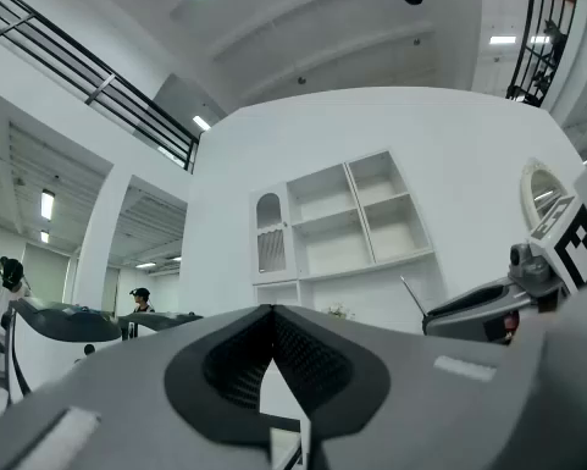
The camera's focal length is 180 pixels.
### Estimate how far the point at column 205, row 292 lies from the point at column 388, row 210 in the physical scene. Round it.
It comes to 1.5 m.

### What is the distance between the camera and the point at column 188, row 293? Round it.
Roughly 1.6 m.

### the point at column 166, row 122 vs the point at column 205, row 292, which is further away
The point at column 166, row 122 is the more distant one.

